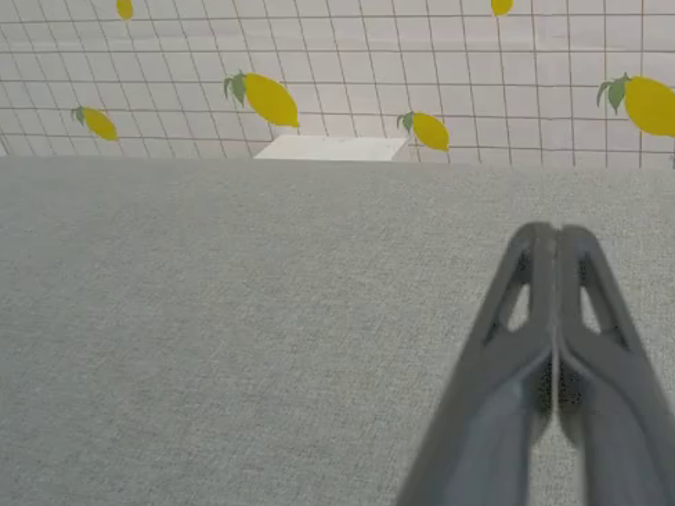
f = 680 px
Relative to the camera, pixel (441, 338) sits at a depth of 32 cm.
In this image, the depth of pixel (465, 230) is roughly 39 cm.
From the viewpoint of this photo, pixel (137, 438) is 32 cm away.
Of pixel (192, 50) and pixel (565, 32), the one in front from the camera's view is pixel (565, 32).
